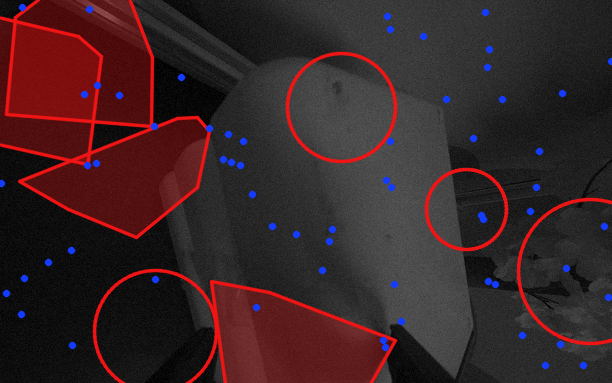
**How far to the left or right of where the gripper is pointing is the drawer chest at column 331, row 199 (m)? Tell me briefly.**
For the drawer chest at column 331, row 199: 0.011 m to the right.

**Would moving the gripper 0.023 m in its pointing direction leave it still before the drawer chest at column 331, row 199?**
no

